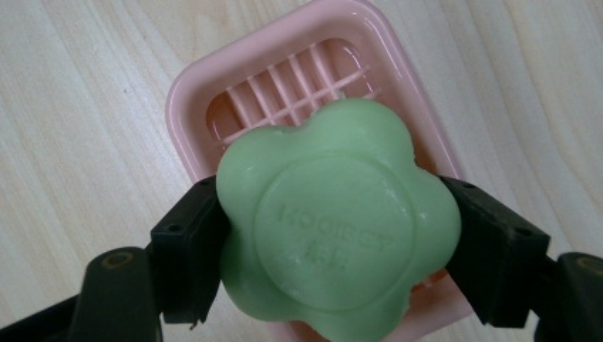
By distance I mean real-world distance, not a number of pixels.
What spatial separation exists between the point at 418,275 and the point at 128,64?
0.145m

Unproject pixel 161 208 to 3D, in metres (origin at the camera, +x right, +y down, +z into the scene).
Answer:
(-0.064, 0.018, 0.142)

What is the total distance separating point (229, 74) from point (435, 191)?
78mm

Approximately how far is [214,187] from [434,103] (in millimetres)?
103

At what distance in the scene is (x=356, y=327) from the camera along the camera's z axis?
7.1cm

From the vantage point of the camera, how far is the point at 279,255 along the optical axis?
7.0cm

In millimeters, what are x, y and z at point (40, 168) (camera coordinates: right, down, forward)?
(-122, -1, 144)

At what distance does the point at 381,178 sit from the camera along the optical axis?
0.066 m

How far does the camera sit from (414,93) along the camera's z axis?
0.342ft

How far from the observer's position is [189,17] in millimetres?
137

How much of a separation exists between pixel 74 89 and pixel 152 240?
0.118 metres

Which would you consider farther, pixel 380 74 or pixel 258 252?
pixel 380 74

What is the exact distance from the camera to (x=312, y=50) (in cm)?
11.9

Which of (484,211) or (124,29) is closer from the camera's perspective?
(484,211)

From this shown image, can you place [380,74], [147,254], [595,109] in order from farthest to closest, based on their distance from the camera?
[595,109] > [380,74] > [147,254]

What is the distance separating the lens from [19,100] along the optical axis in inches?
5.60

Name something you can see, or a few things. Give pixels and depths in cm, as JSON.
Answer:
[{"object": "dish", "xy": [206, 91], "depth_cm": 10.9}, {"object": "soap", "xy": [334, 228], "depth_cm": 6.8}]

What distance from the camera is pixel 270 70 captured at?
11.7 centimetres
